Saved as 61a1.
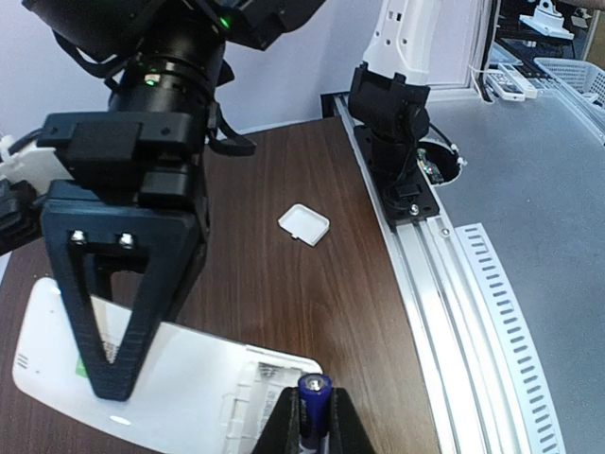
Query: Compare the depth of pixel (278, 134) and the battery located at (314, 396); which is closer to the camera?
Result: the battery located at (314, 396)
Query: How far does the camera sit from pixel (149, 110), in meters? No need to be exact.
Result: 0.12 meters
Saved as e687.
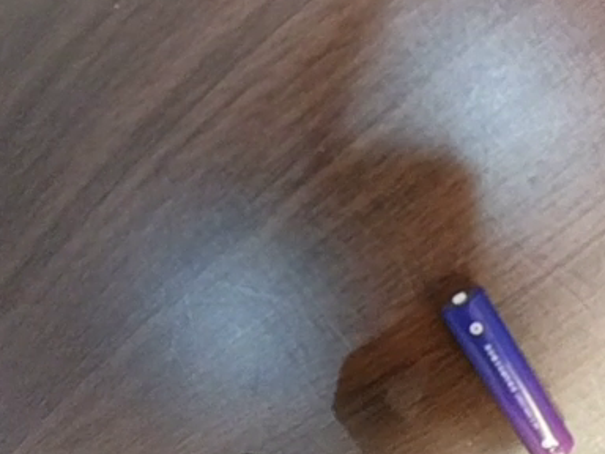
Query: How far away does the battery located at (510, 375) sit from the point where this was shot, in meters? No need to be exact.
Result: 0.10 meters
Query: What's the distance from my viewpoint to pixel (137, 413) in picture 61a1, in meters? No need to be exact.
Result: 0.10 meters
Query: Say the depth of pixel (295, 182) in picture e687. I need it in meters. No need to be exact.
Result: 0.12 meters
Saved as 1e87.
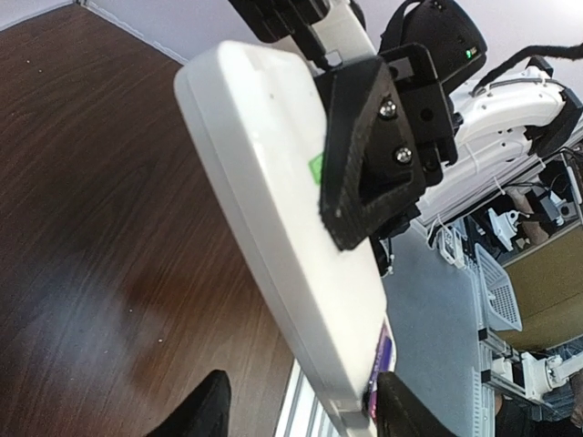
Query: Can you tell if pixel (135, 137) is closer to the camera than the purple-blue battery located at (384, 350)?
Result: no
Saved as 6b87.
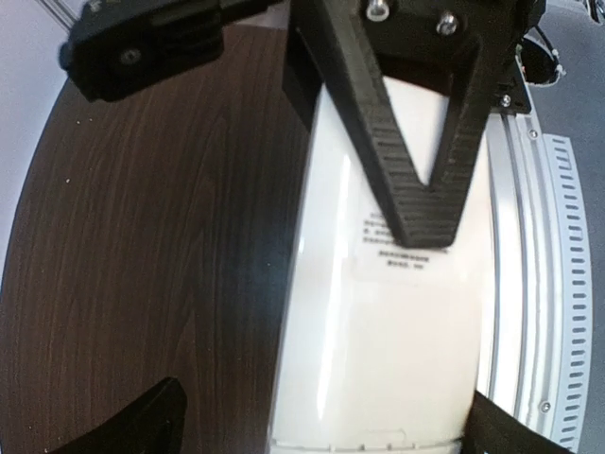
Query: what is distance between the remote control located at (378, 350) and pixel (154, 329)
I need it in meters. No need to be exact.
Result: 0.30 meters
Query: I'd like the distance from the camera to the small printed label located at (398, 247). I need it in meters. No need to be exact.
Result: 0.07 meters
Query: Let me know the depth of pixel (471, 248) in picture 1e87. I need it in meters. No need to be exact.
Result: 0.89 meters
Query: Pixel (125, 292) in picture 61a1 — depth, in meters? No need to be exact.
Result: 0.37 meters
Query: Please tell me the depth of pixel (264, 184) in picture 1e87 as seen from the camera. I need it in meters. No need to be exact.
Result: 0.06 meters
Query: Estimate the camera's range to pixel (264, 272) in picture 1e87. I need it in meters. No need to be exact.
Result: 0.07 meters
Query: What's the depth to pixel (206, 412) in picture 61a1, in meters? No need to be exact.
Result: 0.11 meters
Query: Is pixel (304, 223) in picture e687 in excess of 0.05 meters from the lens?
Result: yes
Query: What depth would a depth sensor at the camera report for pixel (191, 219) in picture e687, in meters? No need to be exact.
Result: 0.12 meters
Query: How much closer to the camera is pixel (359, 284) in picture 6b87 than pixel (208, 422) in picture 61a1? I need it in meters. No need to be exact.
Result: 0.03 meters
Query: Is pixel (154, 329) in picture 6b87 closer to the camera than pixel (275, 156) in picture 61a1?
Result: yes
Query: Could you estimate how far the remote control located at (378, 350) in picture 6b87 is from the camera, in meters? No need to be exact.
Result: 0.07 meters
